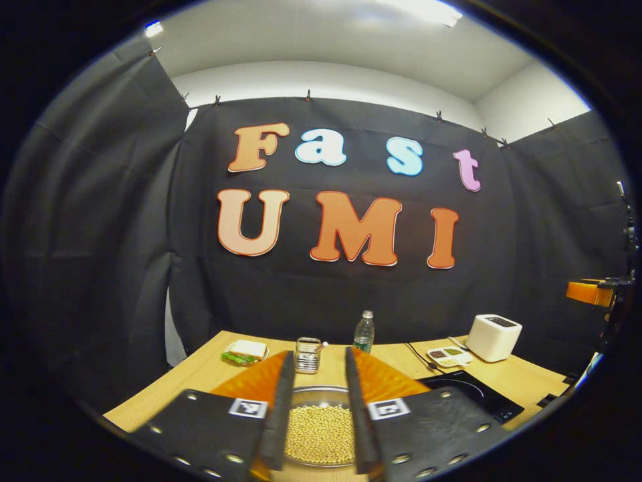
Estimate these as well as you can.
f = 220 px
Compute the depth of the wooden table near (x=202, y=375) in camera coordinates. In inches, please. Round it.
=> 16
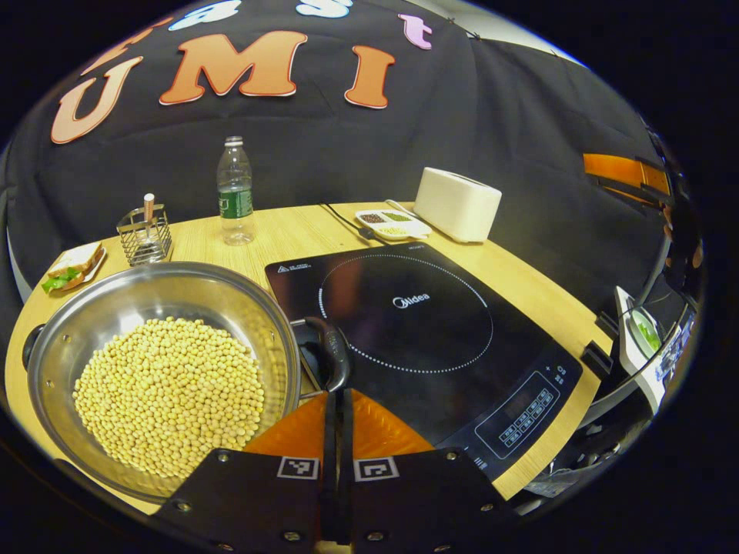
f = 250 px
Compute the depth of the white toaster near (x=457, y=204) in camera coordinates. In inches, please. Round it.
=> 20
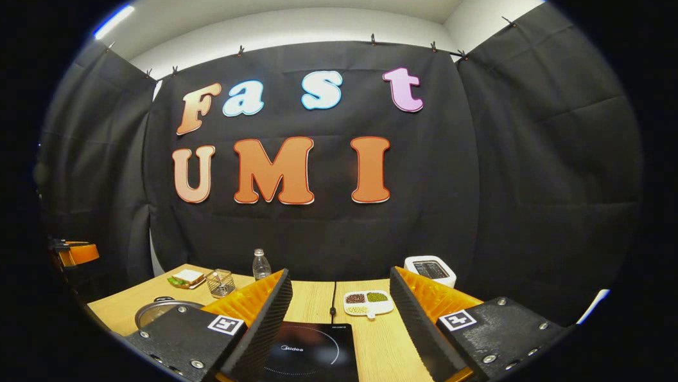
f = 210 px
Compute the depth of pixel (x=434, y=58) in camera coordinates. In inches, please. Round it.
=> 35
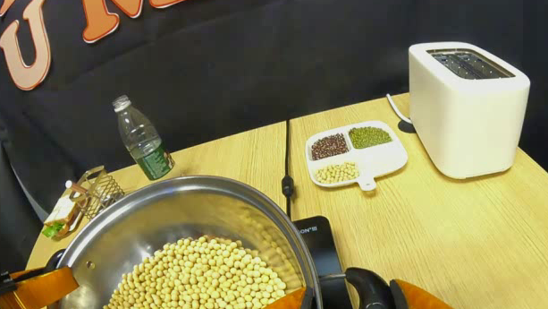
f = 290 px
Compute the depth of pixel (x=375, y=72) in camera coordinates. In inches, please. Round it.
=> 26
